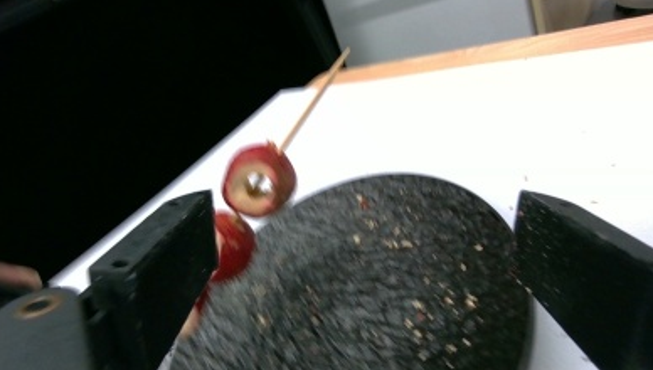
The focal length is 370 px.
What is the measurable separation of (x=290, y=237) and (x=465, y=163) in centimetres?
14.2

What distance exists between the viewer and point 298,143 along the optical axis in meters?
0.454

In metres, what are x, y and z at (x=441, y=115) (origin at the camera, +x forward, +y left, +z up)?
(0.340, -0.108, 0.065)

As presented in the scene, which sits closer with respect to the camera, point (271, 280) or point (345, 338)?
point (345, 338)

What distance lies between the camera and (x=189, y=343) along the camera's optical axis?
9.09 inches

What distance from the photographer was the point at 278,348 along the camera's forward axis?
0.686 ft

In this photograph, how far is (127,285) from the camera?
0.062m

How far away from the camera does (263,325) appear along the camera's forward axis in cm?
22.9

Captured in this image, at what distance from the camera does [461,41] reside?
1.608m

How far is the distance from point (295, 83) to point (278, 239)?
1.553 m

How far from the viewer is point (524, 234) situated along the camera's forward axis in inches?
3.54

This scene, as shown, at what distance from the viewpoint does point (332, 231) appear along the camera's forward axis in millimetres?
262

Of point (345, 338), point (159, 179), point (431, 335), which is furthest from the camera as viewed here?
point (159, 179)

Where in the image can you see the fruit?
(260, 180)

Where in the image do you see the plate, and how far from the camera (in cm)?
[394, 264], 21.5 cm

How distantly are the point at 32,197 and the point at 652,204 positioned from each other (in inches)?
55.93

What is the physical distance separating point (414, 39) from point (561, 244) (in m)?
1.830

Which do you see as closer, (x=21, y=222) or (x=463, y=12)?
(x=21, y=222)

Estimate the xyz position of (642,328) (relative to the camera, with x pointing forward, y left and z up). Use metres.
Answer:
(0.062, -0.054, -0.025)
